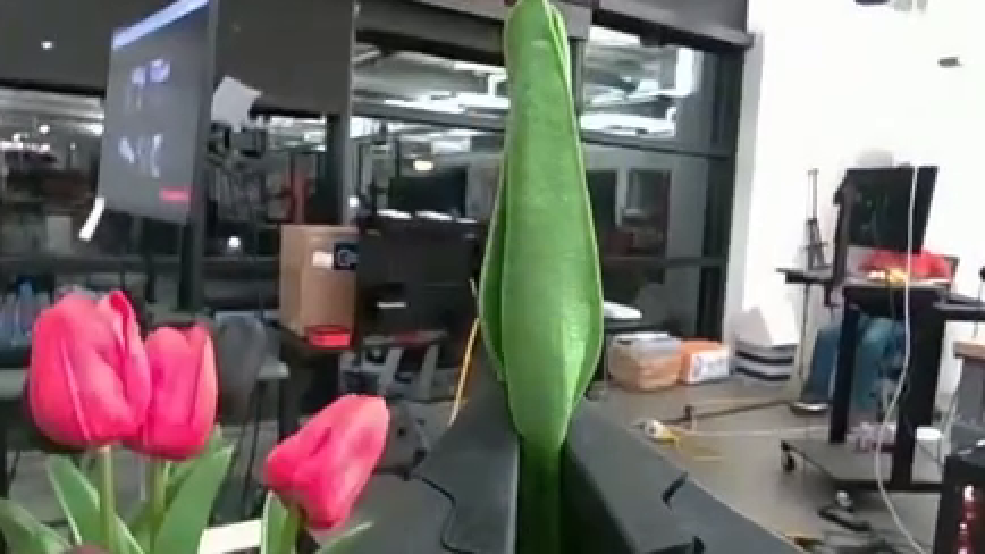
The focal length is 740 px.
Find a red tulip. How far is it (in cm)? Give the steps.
Location: (325, 459)
Endpoints: (289, 504), (387, 406)
Size in the image = √((387 − 289)² + (504 − 406)²) = 139 px
True size ≈ 4.4 cm
Depth = focal length × true size / size in the image = 740 × 4.4 / 139 = 23.4 cm
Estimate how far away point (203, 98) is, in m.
0.954
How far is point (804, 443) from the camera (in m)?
3.657
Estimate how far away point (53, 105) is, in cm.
321.7
